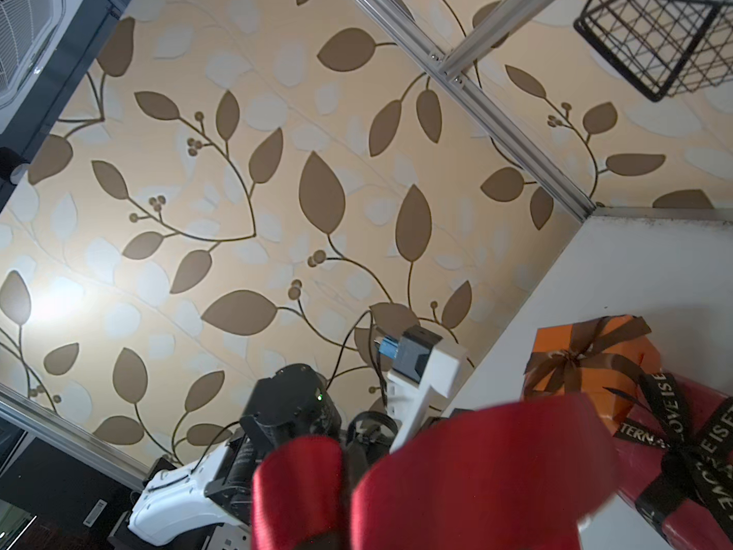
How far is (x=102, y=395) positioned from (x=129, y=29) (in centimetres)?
71.3

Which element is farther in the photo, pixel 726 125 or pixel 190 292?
pixel 190 292

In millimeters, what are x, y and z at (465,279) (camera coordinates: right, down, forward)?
(228, 8, 835)

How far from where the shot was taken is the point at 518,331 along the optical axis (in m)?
0.747

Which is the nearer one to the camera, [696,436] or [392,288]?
[696,436]

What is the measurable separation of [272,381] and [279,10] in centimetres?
67.5

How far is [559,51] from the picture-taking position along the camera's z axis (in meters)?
0.505

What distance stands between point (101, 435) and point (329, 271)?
0.636 meters

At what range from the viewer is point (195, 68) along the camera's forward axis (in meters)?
0.647

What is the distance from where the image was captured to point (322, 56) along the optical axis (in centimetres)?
68.5

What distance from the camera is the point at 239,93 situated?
2.200ft

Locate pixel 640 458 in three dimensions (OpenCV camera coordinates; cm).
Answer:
(27.9, 17.6, 38.4)

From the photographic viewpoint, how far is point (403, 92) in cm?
72.6

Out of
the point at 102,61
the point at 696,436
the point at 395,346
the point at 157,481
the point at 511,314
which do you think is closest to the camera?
the point at 395,346

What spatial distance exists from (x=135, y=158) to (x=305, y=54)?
0.393 m

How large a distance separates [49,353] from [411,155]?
34.78 inches

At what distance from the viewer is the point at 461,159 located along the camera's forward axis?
775mm

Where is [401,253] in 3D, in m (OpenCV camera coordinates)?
(0.075, -0.046, 0.795)

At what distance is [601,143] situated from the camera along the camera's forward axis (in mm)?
606

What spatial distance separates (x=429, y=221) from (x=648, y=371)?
0.451 meters

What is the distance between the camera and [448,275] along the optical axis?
82.6 centimetres

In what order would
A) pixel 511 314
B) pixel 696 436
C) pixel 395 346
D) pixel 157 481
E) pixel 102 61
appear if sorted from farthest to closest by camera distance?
1. pixel 511 314
2. pixel 102 61
3. pixel 157 481
4. pixel 696 436
5. pixel 395 346

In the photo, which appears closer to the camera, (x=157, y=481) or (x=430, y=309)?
(x=157, y=481)
